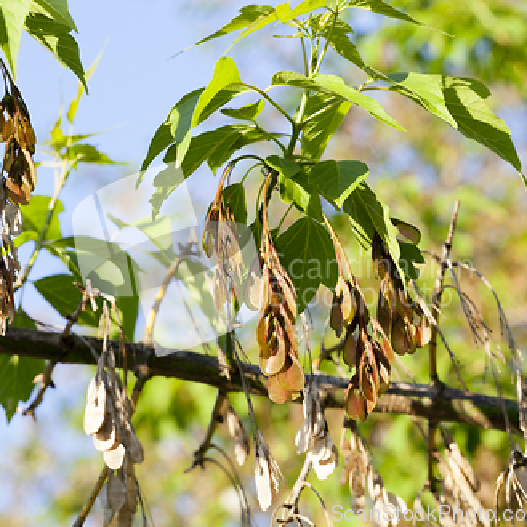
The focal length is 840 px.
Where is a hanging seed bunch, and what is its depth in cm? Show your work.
Position in the image: (359, 340)
Endpoints: (327, 220), (372, 410)
Size in pixels = sqrt((372 - 327)**2 + (410 - 220)**2) = 195 px
Real size ~ 14.3 cm
Depth = focal length * real size / size in pixels = 840 * 14.3 / 195 = 61.6 cm
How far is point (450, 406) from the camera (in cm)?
89.1
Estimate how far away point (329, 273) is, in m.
0.71
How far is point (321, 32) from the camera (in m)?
0.70
